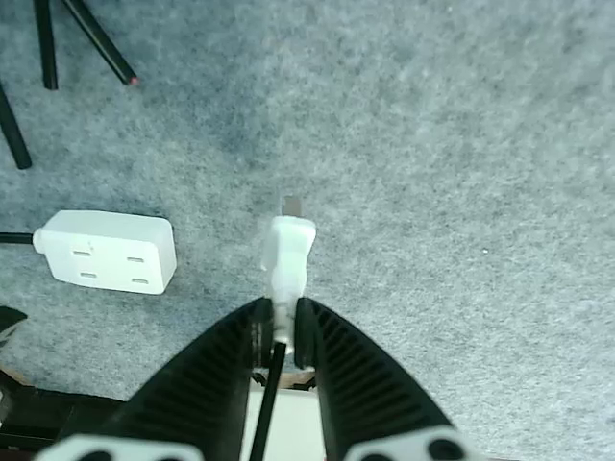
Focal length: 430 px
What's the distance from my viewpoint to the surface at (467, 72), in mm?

Roughly 144 millimeters.

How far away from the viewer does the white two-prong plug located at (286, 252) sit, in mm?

Roughly 133 millimeters.

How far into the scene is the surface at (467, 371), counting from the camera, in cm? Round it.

Roughly 24 centimeters.

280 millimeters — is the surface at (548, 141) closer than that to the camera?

Yes.

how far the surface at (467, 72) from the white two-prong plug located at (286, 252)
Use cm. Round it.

Roughly 8 centimeters.

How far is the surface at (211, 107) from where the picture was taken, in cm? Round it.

Roughly 15 centimeters.

